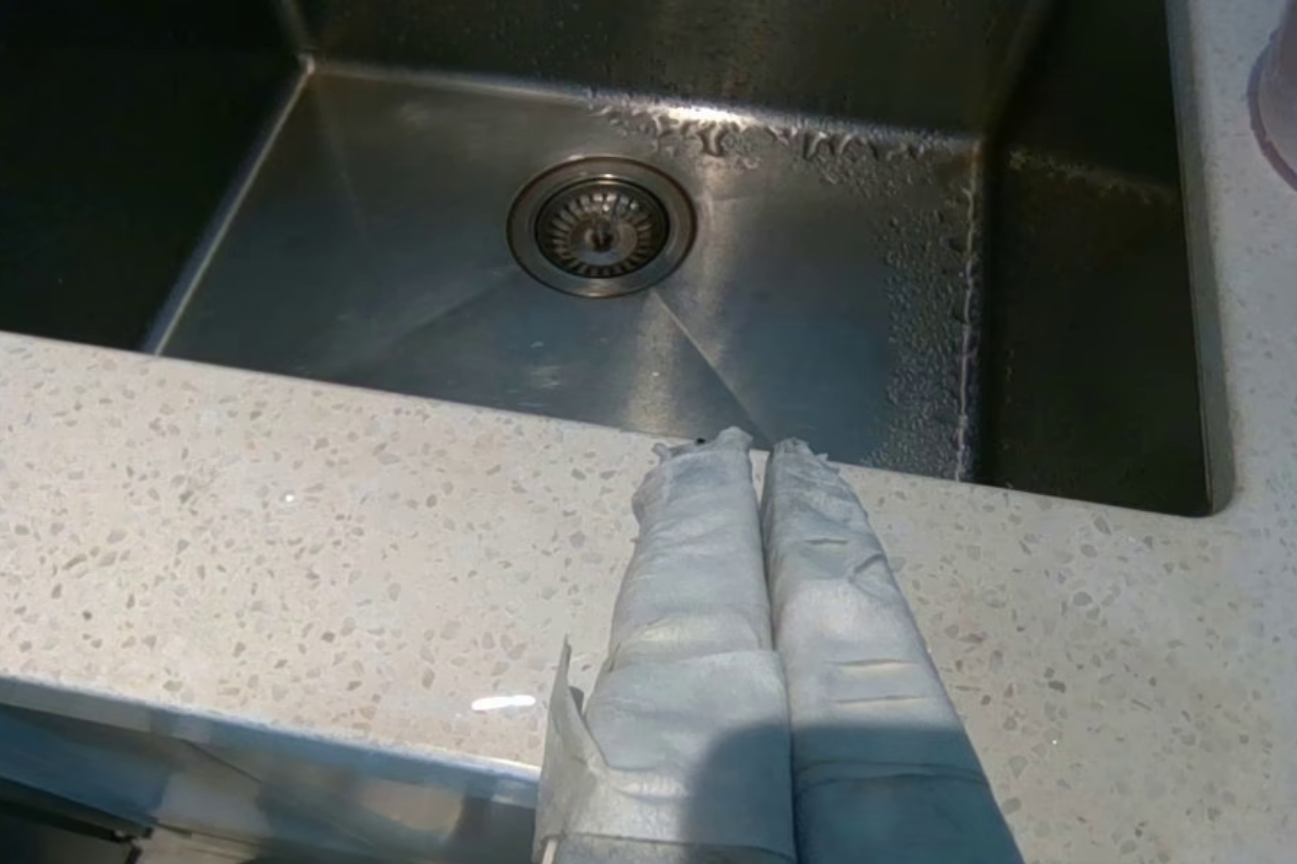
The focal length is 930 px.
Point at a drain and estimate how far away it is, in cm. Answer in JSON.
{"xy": [602, 219], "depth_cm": 55.6}
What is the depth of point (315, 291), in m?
0.540
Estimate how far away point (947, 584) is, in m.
0.238
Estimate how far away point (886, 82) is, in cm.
55.1
